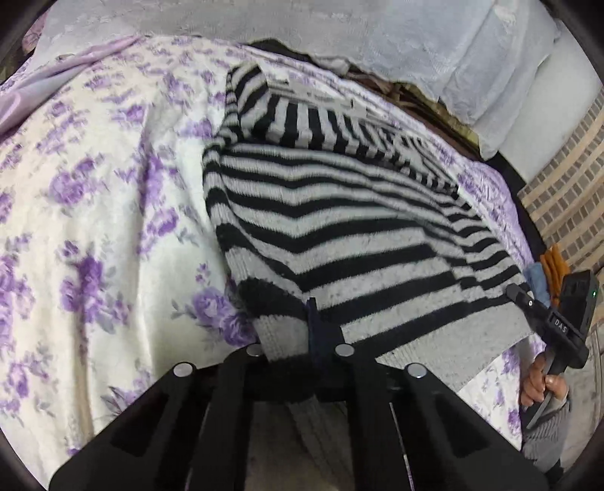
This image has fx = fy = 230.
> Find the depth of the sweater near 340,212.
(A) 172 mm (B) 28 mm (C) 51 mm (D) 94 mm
(A) 172 mm
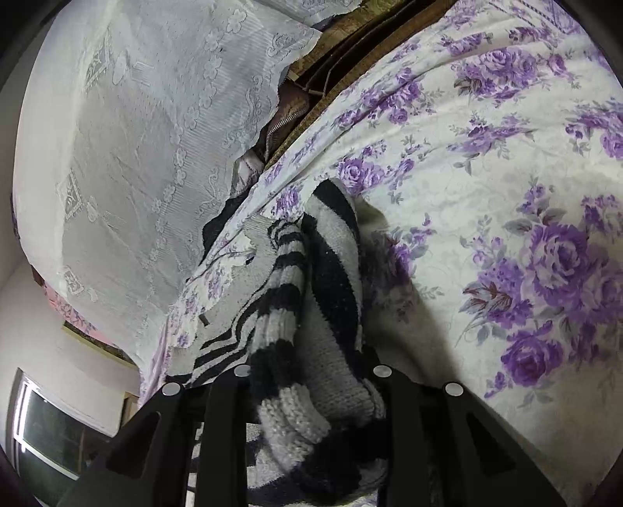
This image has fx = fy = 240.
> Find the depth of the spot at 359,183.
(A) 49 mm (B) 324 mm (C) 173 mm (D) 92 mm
(C) 173 mm
